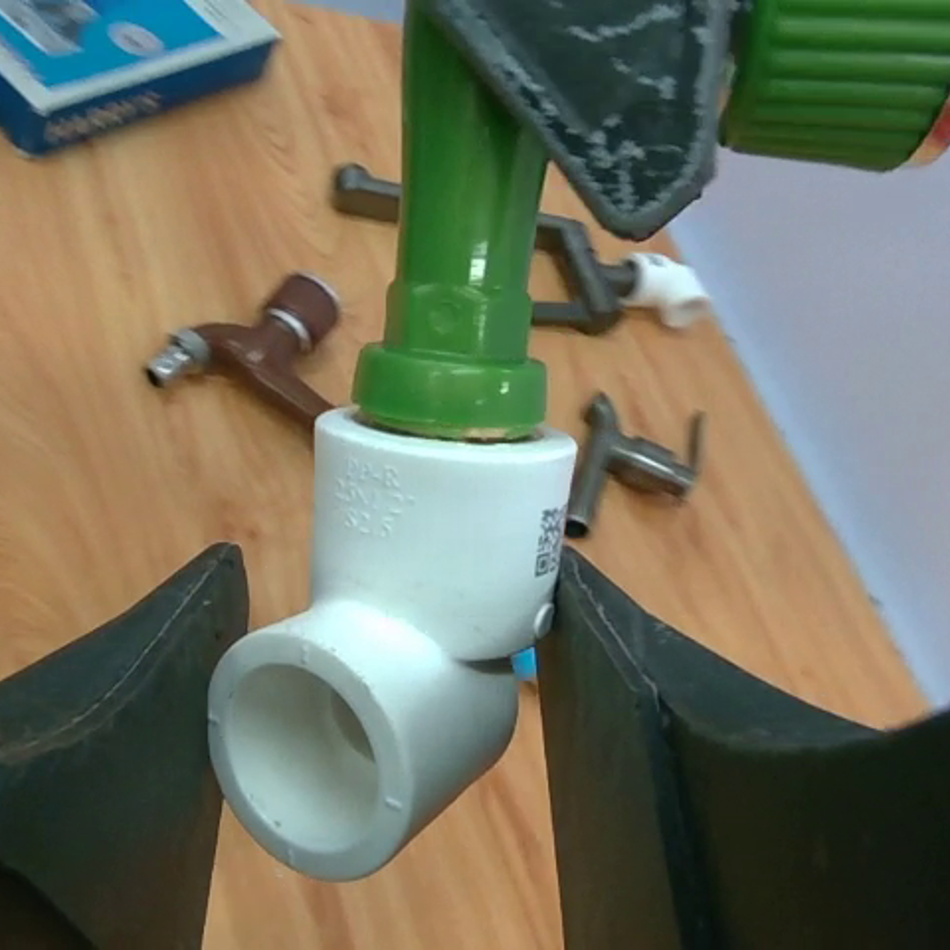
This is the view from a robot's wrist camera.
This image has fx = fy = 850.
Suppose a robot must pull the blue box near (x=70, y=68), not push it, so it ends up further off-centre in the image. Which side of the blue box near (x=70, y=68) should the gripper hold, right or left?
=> left
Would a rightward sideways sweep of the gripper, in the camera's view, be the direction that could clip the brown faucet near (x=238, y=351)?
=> no
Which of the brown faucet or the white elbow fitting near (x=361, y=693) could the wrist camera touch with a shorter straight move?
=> the white elbow fitting
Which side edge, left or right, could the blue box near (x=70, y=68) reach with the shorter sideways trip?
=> left
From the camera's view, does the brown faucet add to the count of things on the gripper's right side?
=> no
